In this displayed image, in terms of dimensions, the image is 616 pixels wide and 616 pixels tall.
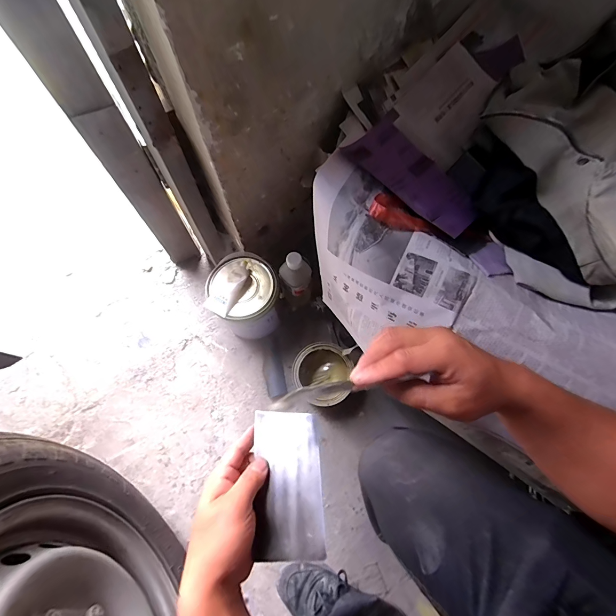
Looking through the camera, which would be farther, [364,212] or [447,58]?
[447,58]

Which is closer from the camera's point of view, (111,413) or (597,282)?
(597,282)

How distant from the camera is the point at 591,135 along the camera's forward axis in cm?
40.4

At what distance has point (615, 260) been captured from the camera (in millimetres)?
377

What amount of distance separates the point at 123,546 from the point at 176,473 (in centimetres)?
18.3

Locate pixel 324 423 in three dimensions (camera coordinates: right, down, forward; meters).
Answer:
(0.040, 0.272, 0.744)

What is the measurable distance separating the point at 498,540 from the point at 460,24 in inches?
33.03

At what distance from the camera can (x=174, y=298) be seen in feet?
2.836

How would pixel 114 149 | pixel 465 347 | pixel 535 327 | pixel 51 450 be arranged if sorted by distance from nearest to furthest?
pixel 465 347
pixel 535 327
pixel 51 450
pixel 114 149

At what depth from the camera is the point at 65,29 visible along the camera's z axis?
41.4cm

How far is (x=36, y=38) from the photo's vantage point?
408mm

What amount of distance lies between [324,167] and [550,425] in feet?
1.365

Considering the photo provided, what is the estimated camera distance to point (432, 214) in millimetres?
472

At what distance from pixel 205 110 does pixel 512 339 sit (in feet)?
1.671

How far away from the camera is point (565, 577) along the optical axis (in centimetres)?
32.8

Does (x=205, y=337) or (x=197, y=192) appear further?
(x=205, y=337)

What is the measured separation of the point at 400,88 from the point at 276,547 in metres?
0.703

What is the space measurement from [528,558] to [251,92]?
2.188 ft

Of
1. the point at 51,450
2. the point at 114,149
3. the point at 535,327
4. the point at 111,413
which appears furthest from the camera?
the point at 111,413

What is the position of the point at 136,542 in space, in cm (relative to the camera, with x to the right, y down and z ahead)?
(-29.4, 40.2, 54.2)

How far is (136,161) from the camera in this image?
0.600m

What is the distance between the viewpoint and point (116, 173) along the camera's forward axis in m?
0.609

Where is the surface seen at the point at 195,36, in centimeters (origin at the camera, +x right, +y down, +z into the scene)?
(-12.8, -30.9, 35.9)
